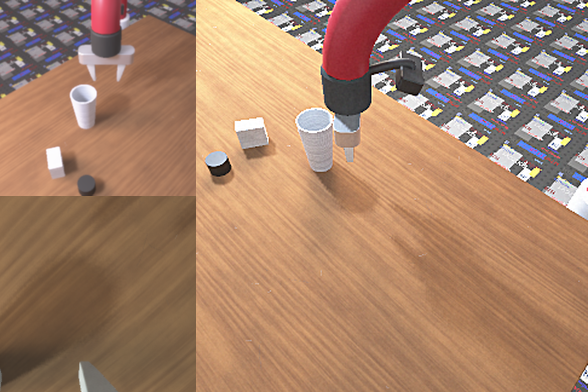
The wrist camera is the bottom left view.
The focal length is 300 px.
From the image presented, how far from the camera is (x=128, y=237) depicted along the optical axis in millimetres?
248

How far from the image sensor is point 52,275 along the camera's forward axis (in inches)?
9.73

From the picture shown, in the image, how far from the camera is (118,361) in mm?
279

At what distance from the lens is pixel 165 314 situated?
27.3 centimetres

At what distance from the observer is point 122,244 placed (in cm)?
24.9
